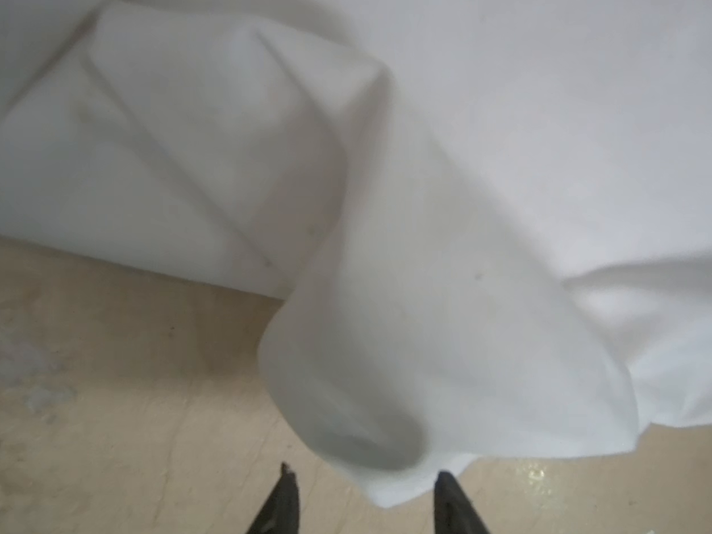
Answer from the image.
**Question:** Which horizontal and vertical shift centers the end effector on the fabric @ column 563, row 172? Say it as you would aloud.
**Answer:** right six centimetres, then up six centimetres

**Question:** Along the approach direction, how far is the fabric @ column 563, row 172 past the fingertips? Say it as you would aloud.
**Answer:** six centimetres

